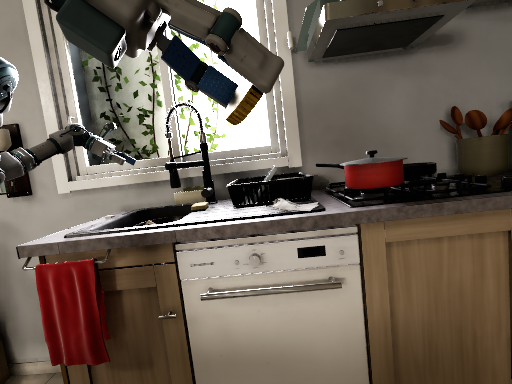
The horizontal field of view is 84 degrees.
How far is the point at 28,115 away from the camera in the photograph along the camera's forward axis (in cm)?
151.5

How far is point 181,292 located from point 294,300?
15.11 inches

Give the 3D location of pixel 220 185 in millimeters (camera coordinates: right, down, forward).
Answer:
(-189, -35, 1511)

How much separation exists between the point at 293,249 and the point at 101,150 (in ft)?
2.548

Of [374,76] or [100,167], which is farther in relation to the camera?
[100,167]

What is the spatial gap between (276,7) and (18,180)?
5.362 ft

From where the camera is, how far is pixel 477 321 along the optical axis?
929 mm

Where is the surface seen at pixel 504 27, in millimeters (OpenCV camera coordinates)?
(1200, -794, 1368)

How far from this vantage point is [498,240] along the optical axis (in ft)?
2.945

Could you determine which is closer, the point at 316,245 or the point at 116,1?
the point at 116,1

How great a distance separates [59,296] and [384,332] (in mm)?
1049

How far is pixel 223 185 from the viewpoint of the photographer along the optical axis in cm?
151.0

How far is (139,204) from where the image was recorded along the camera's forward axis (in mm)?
1541

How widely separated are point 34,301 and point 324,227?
5.682ft

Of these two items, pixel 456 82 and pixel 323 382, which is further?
pixel 456 82

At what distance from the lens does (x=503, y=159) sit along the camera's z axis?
1.237 m

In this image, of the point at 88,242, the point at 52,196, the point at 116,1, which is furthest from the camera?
the point at 52,196

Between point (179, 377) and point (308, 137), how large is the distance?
117.3 cm

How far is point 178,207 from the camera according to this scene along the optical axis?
140.6cm

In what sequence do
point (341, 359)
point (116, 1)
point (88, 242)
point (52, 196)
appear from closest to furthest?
point (116, 1) < point (88, 242) < point (341, 359) < point (52, 196)

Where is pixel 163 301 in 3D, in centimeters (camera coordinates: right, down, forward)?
(-31.2, 37.0, 95.6)

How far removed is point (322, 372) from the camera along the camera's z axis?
3.157 ft

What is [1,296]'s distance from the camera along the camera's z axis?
1636 mm
